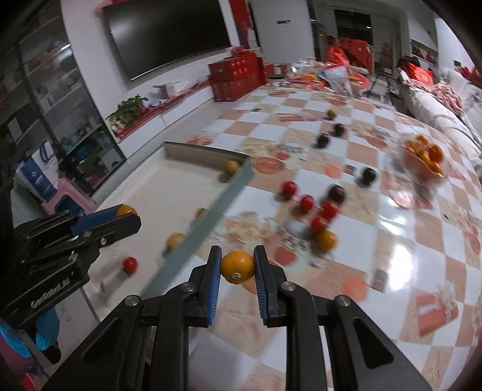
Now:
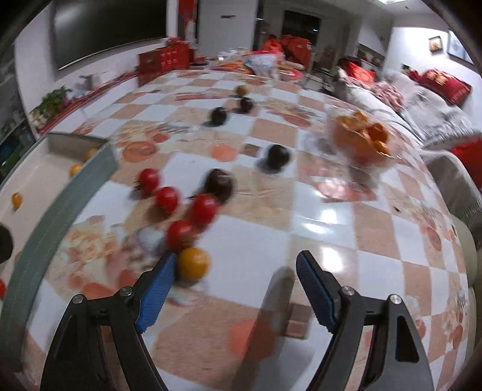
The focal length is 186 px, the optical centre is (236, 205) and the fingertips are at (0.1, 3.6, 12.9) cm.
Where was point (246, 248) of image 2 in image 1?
[353, 235]
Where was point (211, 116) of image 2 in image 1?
[317, 140]
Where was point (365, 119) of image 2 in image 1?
[426, 143]
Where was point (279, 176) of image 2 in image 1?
[369, 189]
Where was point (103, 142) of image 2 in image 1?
[244, 157]
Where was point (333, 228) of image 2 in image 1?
[402, 227]
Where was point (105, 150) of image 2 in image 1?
[249, 164]
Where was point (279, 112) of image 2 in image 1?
[363, 134]
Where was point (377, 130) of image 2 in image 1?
[435, 152]
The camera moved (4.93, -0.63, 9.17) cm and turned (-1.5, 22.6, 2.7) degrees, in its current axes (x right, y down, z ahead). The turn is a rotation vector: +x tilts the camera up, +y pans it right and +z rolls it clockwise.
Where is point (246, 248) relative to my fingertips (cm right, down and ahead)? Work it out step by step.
Match in image 1: (353, 235)
Lens distortion: too large to triangulate
Estimated depth ≈ 13.1 cm
Right of the camera = (x − centre x) × depth / focal length = (246 − 236) × 13.1 / 186 = 0.7 cm
Down from the camera = (y − centre y) × depth / focal length = (248 − 205) × 13.1 / 186 = 3.0 cm
From the fingertips = (right, down, depth) − fingertips = (0.7, 3.0, 13.1) − (0.1, 3.6, 12.9) = (0.6, -0.6, 0.2) cm
Is that point where the fingertips would close? yes
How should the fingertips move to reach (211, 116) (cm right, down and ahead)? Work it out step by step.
Match in image 1: (317, 140)
Lens distortion: too large to triangulate
Estimated depth ≈ 22.8 cm
Right of the camera ≈ -3.3 cm
Down from the camera ≈ -12.0 cm
From the fingertips = (right, down, depth) − fingertips = (-3.3, -12.0, 22.8) − (0.1, 3.6, 12.9) = (-3.4, -15.6, 9.9) cm
Is that point where the fingertips would close? no
